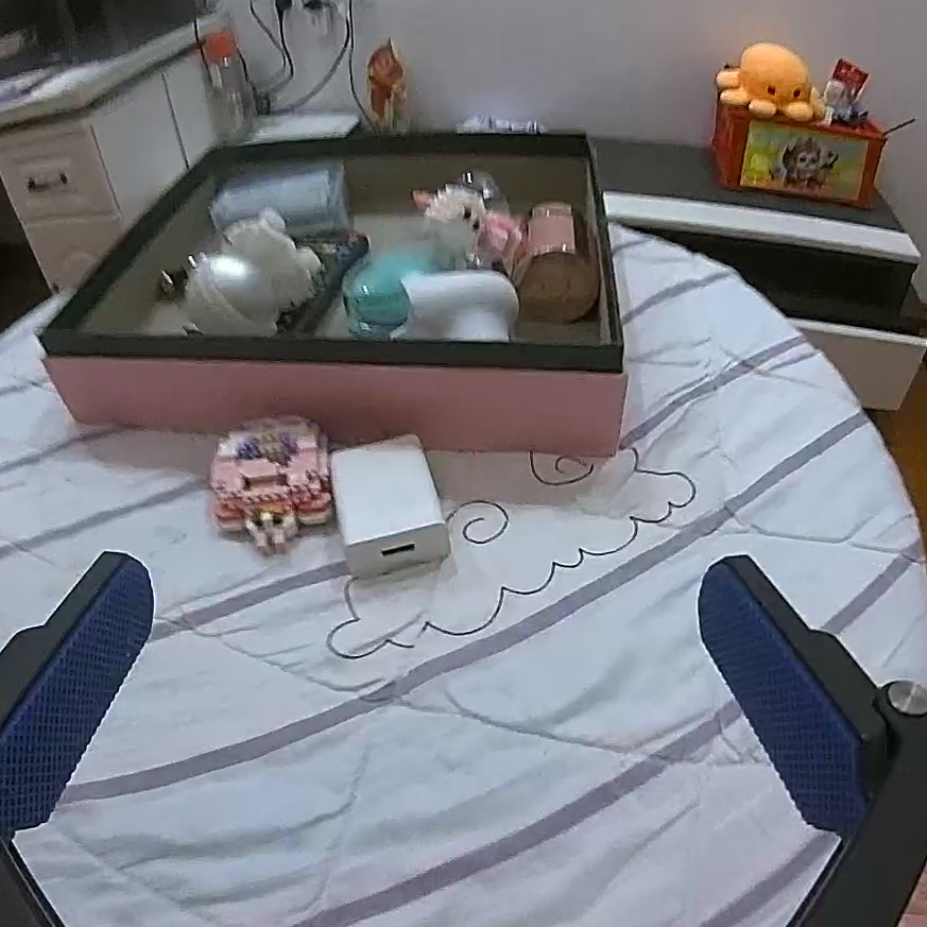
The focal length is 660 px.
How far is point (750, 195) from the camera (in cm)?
108.8
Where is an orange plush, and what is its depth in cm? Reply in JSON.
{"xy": [769, 78], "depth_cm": 96.5}
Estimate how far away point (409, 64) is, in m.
1.326
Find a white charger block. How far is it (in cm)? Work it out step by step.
Position in the image: (387, 512)
Edges: (335, 517), (438, 495)
Apparent size = √((438 − 335)² + (517 − 495)²) = 105 px
Physical size ≈ 4.0 cm
Depth = focal length × physical size ÷ apparent size = 660 × 4.0 ÷ 105 = 25.1 cm
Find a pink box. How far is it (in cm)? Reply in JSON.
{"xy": [326, 392], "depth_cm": 27.5}
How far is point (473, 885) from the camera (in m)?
0.149
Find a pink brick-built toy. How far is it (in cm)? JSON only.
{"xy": [269, 478], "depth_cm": 25.6}
